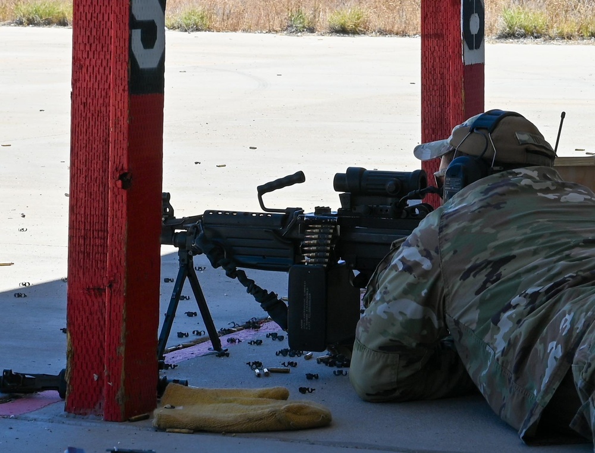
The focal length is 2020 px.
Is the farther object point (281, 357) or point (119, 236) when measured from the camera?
point (281, 357)

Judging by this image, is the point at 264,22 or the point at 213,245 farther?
the point at 264,22

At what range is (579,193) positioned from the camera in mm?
7020

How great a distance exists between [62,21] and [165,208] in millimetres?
40859

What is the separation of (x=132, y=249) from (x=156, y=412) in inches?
21.3

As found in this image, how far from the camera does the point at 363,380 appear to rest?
716 cm

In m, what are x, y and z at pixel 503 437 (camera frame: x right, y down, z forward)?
(0.65, 0.67, 6.40)

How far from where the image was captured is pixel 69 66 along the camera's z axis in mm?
35187

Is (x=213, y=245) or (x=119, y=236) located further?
(x=213, y=245)

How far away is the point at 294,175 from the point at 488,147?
4.09ft

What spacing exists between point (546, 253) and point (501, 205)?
0.29 metres

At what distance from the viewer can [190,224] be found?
845 centimetres

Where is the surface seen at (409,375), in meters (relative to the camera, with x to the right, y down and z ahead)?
(0.39, 0.52, 7.07)

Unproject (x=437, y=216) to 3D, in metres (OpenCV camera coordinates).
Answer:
(0.48, -0.03, 6.86)

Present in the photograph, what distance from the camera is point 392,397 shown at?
284 inches

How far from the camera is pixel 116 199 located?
6.51 m

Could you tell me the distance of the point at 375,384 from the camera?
7117 mm

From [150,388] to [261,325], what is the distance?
3255 millimetres

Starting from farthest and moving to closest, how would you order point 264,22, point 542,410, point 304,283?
point 264,22 → point 304,283 → point 542,410

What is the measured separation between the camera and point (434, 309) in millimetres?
6820

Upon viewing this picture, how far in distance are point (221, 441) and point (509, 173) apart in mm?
1430

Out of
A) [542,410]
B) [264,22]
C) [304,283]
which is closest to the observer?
[542,410]

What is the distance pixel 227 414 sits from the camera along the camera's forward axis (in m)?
6.57
